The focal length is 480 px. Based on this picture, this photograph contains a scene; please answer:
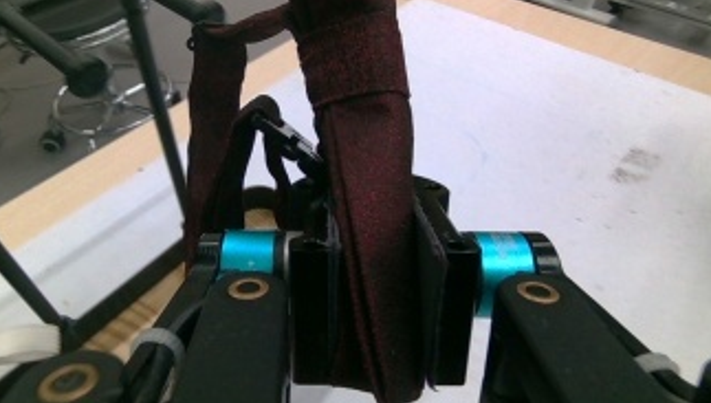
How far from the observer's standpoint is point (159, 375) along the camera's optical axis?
0.198 ft

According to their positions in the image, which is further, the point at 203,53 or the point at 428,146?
the point at 428,146

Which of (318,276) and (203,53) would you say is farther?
(203,53)

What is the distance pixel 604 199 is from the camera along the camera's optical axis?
365 mm

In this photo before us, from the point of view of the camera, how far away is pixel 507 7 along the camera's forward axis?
0.600 meters

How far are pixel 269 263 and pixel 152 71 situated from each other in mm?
160

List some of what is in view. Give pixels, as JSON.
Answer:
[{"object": "small black clip", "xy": [276, 142]}]

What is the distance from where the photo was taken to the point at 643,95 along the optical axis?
455mm

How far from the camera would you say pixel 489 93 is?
448mm

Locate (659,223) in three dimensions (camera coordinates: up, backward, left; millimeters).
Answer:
(-15, -351, -212)

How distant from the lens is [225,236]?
0.280 ft

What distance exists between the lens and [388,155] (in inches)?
3.49

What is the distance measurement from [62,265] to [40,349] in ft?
0.511

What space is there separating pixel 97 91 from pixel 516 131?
13.85 inches

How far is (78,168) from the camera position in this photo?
387mm

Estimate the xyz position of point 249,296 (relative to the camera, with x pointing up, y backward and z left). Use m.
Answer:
(-0.014, -0.070, 0.016)

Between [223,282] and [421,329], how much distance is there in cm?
3.8

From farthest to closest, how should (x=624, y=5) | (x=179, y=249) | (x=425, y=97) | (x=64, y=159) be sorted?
(x=624, y=5)
(x=64, y=159)
(x=425, y=97)
(x=179, y=249)
